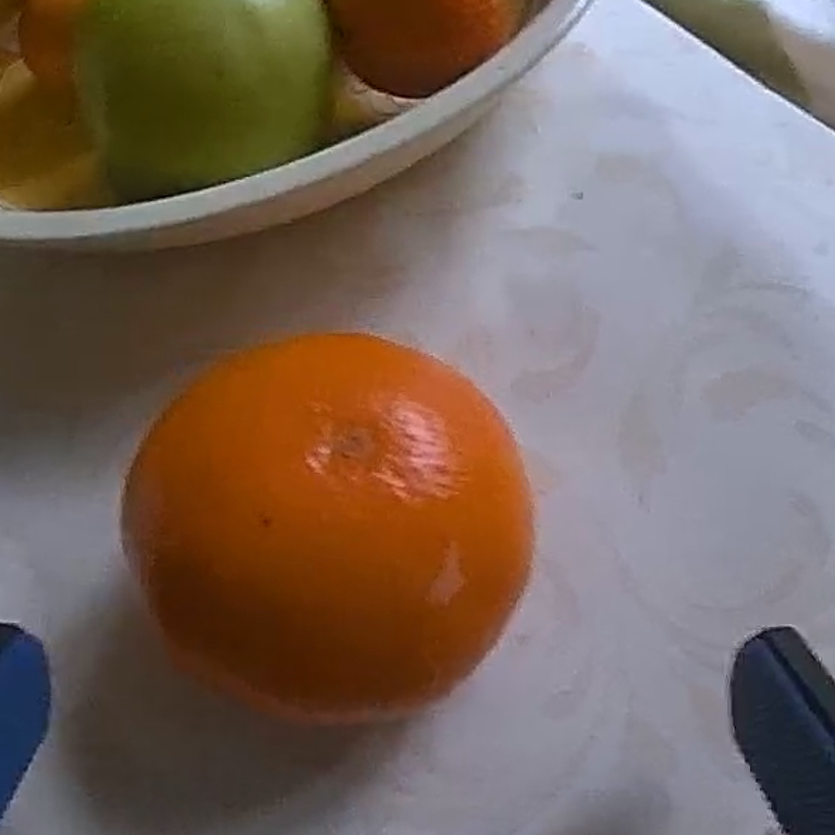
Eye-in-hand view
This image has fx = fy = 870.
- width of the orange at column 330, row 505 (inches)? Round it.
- 2 in, roughly.
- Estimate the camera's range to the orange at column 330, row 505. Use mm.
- That's 105 mm.
